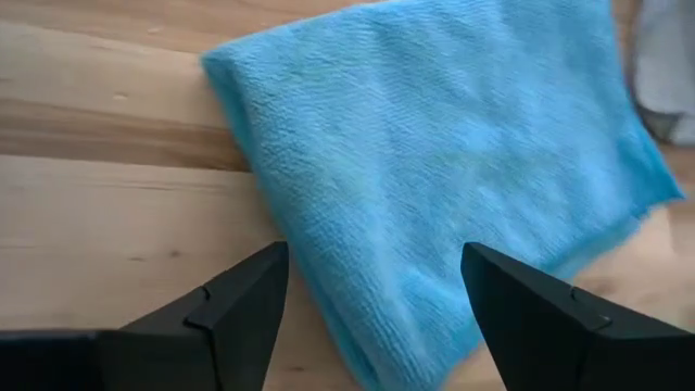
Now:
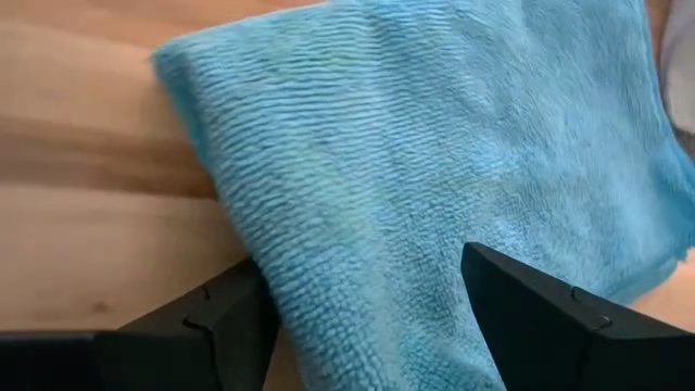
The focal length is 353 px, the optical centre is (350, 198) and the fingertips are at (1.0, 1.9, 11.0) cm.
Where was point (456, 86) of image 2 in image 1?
[443, 77]
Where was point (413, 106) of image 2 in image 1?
[407, 94]
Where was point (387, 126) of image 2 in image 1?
[385, 111]
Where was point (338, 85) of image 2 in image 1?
[346, 81]
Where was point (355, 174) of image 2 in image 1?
[360, 150]
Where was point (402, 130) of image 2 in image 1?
[398, 114]
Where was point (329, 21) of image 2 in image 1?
[339, 28]
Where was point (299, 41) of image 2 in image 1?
[316, 47]
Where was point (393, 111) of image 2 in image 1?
[390, 98]
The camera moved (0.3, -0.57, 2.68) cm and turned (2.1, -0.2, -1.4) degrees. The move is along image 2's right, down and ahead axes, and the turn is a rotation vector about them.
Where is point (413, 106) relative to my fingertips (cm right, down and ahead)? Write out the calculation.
Same point in image 1: (407, 94)
Lens distortion: small
With the camera's turn undone = (407, 94) rotated by (-2.1, 0.2, 1.4) degrees = (410, 109)
Parallax in x = 410 - 413 = -3 px, too small to triangulate
Estimated depth ≈ 11.4 cm
Right of the camera = (x - centre x) * depth / focal length = (413 - 350) * 11.4 / 353 = 2.0 cm
Down from the camera = (y - centre y) * depth / focal length = (106 - 198) * 11.4 / 353 = -3.0 cm
Offset = (right, down, depth) - fingertips = (2.0, -3.0, 11.4) - (1.0, 1.9, 11.0) = (1.0, -4.9, 0.4) cm
Would closing now pinch that exact spot? no
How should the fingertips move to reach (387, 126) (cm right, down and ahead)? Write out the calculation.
Same point in image 1: (385, 111)
Lens distortion: small
With the camera's turn undone = (385, 111) rotated by (-2.1, 0.2, 1.4) degrees = (388, 125)
Parallax in x = 388 - 387 = 1 px, too small to triangulate
Estimated depth ≈ 10.8 cm
Right of the camera = (x - centre x) * depth / focal length = (387 - 350) * 10.8 / 353 = 1.1 cm
Down from the camera = (y - centre y) * depth / focal length = (126 - 198) * 10.8 / 353 = -2.2 cm
Offset = (right, down, depth) - fingertips = (1.1, -2.2, 10.8) - (1.0, 1.9, 11.0) = (0.1, -4.1, -0.2) cm
Would closing now pinch that exact spot? no
